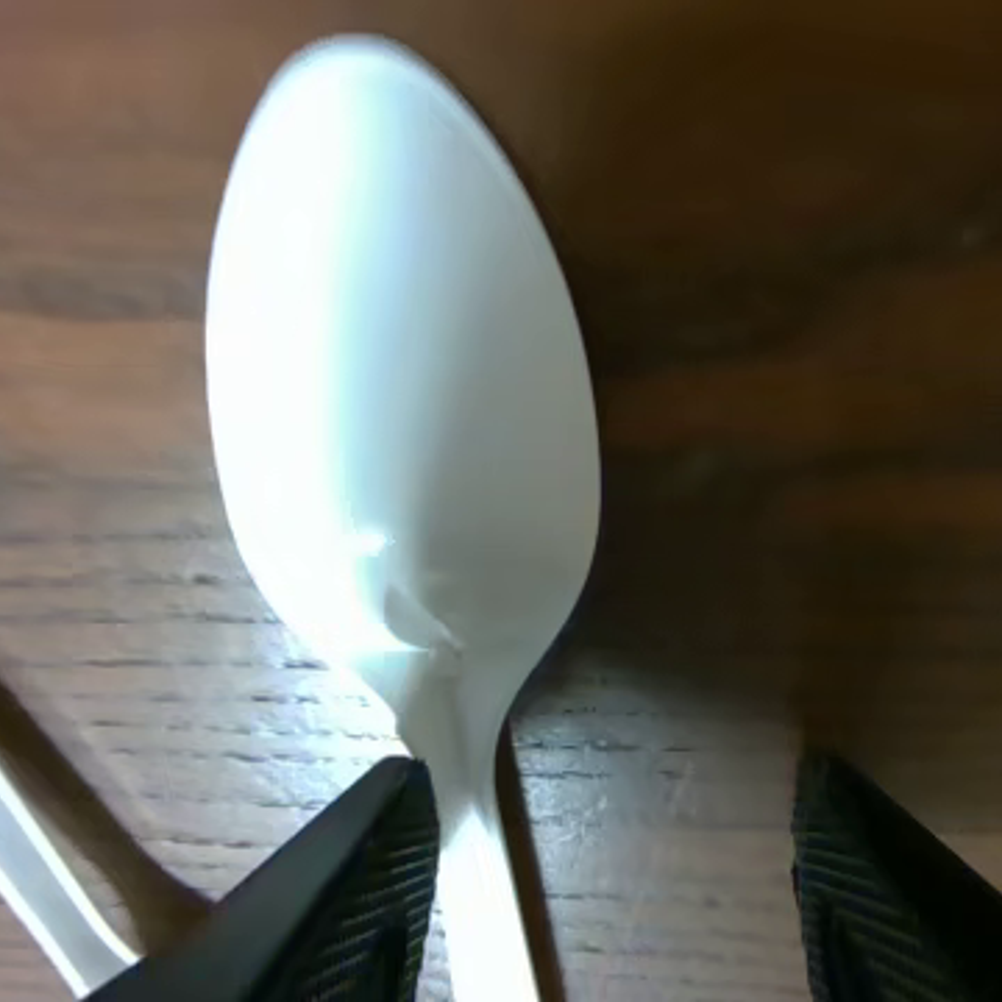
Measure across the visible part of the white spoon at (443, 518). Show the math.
True span ≈ 3.8 cm
Edge pixels: (239, 546), (598, 497)
Span in pixels = √((598 − 239)² + (546 − 497)²) = 362 px
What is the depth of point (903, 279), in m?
0.080
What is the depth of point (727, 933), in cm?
10.6
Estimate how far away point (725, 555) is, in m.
0.090
